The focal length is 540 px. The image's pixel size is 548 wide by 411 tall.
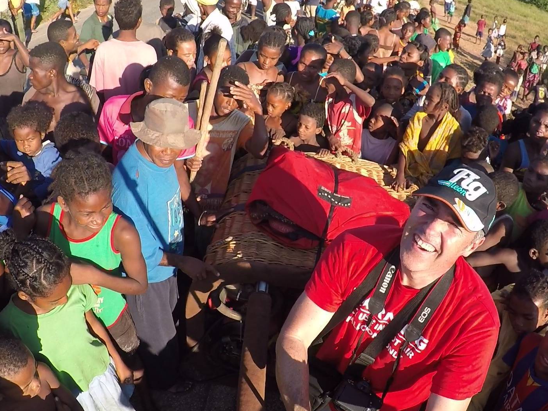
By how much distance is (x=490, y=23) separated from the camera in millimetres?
27003

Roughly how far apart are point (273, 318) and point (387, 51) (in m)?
6.92

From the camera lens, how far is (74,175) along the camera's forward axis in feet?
8.60

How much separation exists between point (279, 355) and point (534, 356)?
148 centimetres

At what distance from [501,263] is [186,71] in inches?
104

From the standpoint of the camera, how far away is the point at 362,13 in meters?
10.2

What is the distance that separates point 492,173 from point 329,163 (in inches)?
48.8

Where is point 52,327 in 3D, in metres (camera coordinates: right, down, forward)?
(-1.04, 0.58, 2.60)

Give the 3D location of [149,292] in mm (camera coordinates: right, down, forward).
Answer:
(-731, 511, 3215)

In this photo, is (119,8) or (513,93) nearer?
(119,8)

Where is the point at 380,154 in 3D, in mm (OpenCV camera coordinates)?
(1049, -499, 5221)

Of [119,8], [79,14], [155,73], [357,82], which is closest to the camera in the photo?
[155,73]

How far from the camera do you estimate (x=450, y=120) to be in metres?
4.80

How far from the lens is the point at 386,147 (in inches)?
205

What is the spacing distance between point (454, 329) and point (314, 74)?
13.7ft

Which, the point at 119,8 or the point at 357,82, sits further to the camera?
the point at 357,82

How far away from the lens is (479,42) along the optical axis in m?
21.4

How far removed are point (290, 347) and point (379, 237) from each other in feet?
1.88

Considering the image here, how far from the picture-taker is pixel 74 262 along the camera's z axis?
267 cm

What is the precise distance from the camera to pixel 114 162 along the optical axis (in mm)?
3975

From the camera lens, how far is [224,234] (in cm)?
332

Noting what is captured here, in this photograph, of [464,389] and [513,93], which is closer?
[464,389]

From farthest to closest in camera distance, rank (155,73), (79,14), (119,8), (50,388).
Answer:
(79,14) → (119,8) → (155,73) → (50,388)
